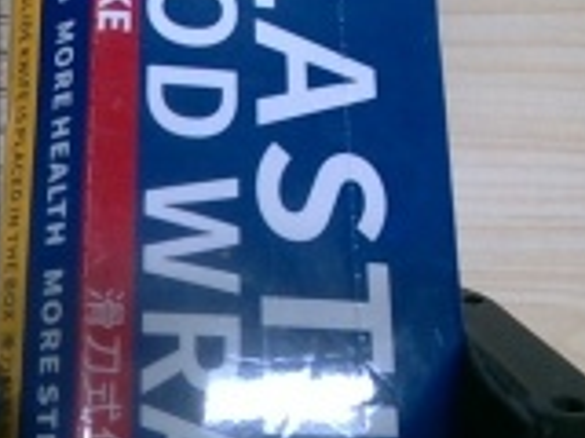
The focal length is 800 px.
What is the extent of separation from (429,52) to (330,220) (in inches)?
1.07

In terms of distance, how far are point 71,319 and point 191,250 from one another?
0.050 feet

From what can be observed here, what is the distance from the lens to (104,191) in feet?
0.281

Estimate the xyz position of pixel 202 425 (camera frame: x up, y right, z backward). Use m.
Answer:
(-0.022, -0.009, -0.081)

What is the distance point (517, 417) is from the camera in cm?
8.1

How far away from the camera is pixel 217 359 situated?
84 mm

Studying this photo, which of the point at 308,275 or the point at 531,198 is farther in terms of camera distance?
the point at 531,198

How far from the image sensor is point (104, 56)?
0.297ft

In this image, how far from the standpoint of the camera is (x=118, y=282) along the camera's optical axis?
0.272ft

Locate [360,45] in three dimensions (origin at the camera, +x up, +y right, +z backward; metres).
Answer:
(0.021, 0.007, -0.101)

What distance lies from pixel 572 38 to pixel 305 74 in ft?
0.803

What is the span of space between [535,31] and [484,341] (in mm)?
242

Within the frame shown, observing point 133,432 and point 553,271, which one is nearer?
point 133,432

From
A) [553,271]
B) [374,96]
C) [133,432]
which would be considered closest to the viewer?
[133,432]

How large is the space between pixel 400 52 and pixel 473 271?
0.646ft

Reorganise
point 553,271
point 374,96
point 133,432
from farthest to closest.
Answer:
point 553,271, point 374,96, point 133,432

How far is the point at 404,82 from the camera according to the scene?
10.2 cm

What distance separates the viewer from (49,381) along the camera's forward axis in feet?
0.260

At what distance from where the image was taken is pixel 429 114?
0.334ft

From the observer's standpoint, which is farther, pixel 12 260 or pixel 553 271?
pixel 553 271

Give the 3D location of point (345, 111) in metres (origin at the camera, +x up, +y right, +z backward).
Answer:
(0.013, 0.006, -0.098)

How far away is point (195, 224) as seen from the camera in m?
0.088
